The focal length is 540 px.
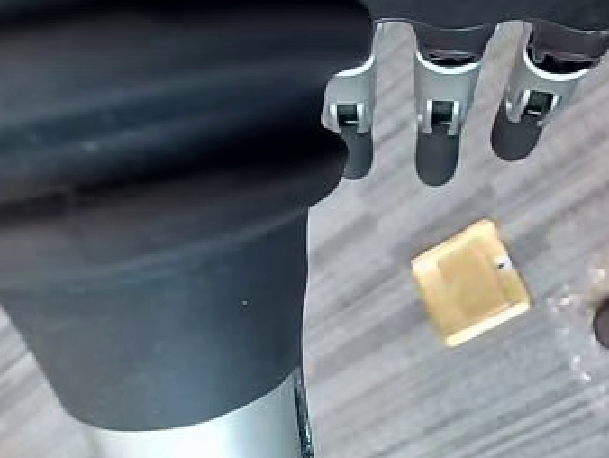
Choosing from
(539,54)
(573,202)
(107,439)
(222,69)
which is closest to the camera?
(222,69)

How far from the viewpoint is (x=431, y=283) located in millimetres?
670

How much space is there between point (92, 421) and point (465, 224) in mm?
623

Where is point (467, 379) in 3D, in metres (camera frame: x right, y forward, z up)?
(0.196, 0.630, -0.180)

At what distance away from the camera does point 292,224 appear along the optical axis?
7.2cm

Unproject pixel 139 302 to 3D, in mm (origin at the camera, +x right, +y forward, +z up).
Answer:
(-19, 66, -9)

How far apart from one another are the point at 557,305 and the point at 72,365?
608mm

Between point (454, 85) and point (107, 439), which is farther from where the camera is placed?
point (454, 85)

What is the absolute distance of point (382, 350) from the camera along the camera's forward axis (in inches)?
27.23

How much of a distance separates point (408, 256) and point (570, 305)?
20.4 cm

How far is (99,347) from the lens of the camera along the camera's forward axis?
69 millimetres

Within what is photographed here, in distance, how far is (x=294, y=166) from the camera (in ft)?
0.21

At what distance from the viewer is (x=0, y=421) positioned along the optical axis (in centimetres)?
106.6

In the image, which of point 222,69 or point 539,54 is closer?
point 222,69

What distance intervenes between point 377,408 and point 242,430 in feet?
2.13

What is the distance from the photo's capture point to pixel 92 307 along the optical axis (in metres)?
0.07

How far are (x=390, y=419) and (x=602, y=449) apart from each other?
0.25m

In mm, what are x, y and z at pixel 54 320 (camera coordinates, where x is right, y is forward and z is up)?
(-29, 68, -11)

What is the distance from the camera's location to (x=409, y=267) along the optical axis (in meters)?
0.69

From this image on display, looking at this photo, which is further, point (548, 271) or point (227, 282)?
point (548, 271)

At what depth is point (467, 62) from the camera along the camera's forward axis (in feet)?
0.45

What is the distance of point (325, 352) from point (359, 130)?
0.61 metres

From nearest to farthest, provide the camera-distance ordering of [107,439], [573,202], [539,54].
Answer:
[107,439] → [539,54] → [573,202]
